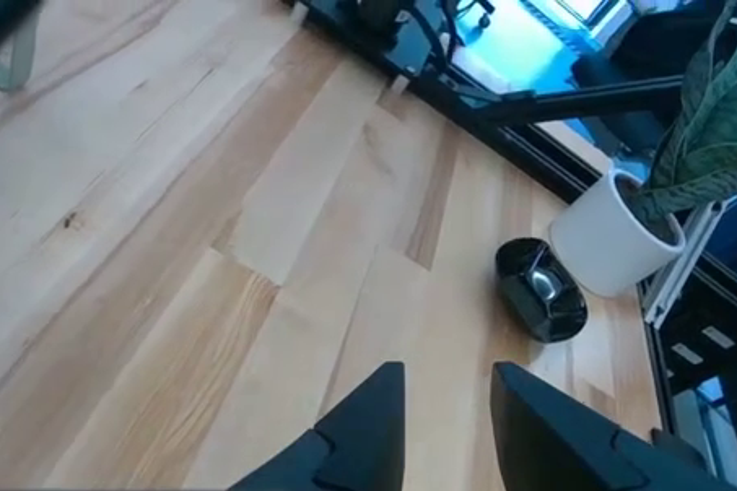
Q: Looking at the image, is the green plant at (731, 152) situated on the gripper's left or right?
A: Hmm, right.
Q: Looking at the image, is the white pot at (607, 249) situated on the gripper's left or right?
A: Hmm, right.
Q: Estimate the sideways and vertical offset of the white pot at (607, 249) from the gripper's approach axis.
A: Go 16.5 centimeters to the right and 6.0 centimeters down.
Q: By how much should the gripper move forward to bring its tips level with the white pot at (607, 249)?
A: I'd say 34.6 centimeters.
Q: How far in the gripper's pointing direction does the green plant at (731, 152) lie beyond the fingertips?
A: About 30.1 centimeters, forward only.
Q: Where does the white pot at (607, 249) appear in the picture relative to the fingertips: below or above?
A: The white pot at (607, 249) appears above the fingertips in the picture.
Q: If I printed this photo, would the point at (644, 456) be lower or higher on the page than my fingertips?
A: In the photo, the point at (644, 456) appears lower than the fingertips.
